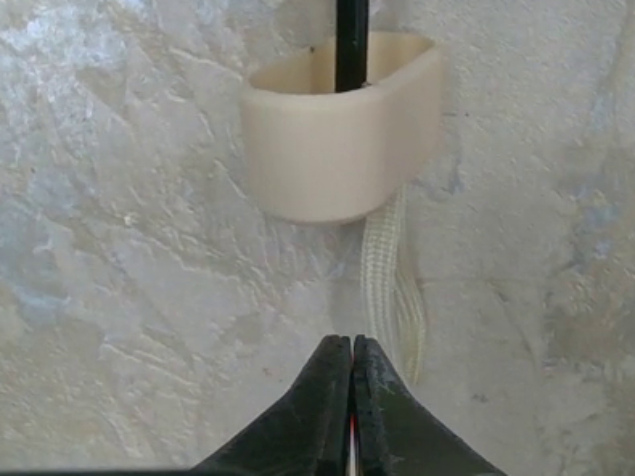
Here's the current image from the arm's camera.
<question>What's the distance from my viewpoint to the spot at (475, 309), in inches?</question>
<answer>It's 7.5 inches away.</answer>
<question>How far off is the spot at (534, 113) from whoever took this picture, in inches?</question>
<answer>Looks like 6.7 inches.</answer>
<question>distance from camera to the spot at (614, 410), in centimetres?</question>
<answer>Estimated at 21.0 centimetres.</answer>
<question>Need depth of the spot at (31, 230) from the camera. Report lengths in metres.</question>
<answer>It's 0.174 metres away.</answer>
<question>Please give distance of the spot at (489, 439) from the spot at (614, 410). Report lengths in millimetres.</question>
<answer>Looks like 40 millimetres.</answer>
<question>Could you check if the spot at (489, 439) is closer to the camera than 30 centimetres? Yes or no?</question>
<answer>Yes</answer>
